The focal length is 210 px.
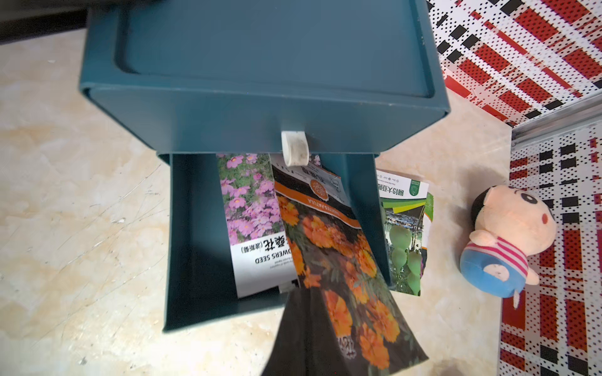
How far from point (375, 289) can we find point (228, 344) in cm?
22.9

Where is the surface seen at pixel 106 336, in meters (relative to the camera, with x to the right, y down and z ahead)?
(-0.224, 0.162, 0.242)

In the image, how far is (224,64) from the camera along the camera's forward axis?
0.11 meters

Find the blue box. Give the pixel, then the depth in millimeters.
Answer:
(270, 49), 115 millimeters

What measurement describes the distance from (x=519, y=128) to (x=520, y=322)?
405 mm

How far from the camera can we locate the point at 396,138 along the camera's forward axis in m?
0.17

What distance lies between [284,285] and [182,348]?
0.563 feet

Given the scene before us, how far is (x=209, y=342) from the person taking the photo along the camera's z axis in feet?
0.87

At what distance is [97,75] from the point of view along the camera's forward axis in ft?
0.28

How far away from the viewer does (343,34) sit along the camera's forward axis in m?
0.13

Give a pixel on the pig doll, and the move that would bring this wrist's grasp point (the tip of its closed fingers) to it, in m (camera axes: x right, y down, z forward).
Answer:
(508, 240), offset (0.331, 0.031, 0.242)

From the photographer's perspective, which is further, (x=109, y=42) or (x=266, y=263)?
(x=266, y=263)

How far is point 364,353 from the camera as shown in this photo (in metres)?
0.11

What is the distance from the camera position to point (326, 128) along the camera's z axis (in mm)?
140

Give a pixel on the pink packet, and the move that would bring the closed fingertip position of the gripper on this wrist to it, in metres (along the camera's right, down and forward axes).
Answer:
(251, 209), offset (-0.053, -0.028, 0.124)

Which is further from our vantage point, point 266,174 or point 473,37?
point 473,37

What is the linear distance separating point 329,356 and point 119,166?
1.124 feet

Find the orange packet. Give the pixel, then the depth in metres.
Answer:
(336, 248), 0.145 metres

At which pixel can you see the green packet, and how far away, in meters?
[405,234], 0.359 meters

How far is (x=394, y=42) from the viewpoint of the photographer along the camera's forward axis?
0.14 meters

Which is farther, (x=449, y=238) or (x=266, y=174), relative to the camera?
(x=449, y=238)

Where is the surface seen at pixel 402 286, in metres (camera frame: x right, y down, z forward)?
(0.160, 0.149, 0.336)
